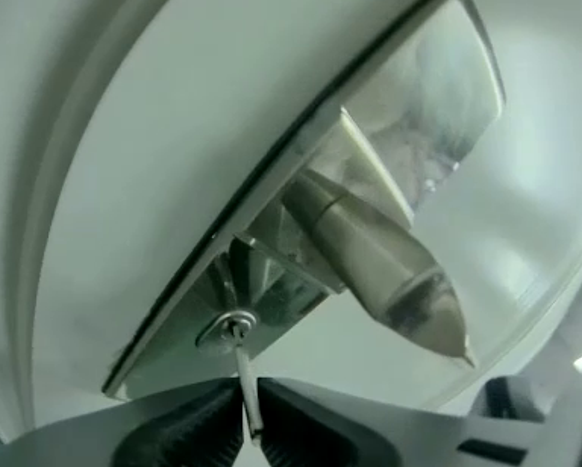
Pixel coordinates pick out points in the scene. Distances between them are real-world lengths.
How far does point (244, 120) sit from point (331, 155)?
46 millimetres

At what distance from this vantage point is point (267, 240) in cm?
11.1

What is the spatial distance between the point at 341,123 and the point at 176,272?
0.338ft

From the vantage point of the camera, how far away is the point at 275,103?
0.076m

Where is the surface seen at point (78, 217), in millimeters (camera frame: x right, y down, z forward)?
(-79, -9, 65)

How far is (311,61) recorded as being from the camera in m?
0.074

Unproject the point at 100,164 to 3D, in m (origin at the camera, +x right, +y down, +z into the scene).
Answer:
(-0.064, -0.026, 0.062)

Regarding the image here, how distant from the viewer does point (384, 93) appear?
0.277 ft

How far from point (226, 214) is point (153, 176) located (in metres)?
0.039

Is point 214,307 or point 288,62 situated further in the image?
point 214,307

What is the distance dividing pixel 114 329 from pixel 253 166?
4.50 inches

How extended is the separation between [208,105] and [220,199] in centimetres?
4.3

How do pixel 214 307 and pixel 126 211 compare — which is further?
pixel 214 307

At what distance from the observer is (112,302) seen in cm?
8.7

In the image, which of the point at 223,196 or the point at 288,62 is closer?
the point at 288,62

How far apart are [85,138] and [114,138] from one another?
0.033ft

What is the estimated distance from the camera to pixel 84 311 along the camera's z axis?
8.2 centimetres

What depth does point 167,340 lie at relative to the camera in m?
0.113

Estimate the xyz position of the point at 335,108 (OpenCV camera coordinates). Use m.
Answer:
(0.019, -0.049, 0.088)

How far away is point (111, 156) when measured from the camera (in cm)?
6.2

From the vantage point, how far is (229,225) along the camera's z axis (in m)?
0.105
